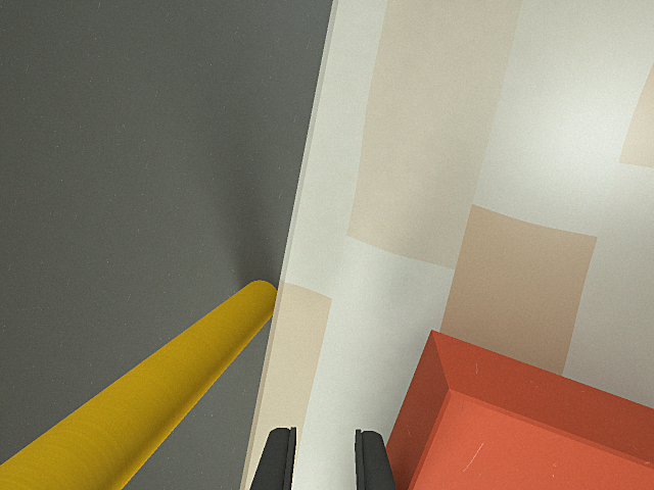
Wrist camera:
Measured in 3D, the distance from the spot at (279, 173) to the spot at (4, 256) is 72.8 cm.
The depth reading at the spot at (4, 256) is 111.1 cm.
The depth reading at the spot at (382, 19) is 12.1 cm.
